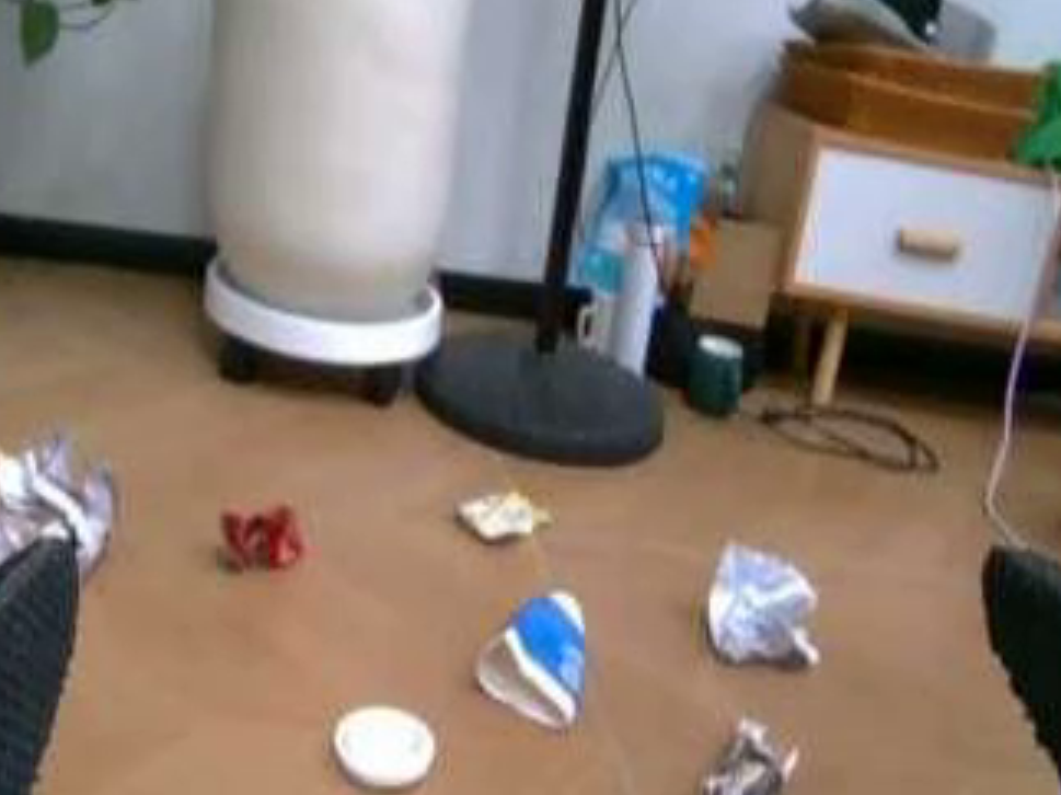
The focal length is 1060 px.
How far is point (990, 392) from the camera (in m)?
2.254
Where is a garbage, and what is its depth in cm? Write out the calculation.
Pixel: (760, 602)
Edges: (707, 604), (812, 604)
Size in pixels = 812 - 707 = 105 px
Real size ≈ 12.0 cm
Distance = focal length · real size / size in pixels = 1060 · 12.0 / 105 = 121.1 cm
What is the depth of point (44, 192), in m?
2.008
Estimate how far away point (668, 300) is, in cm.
196.1
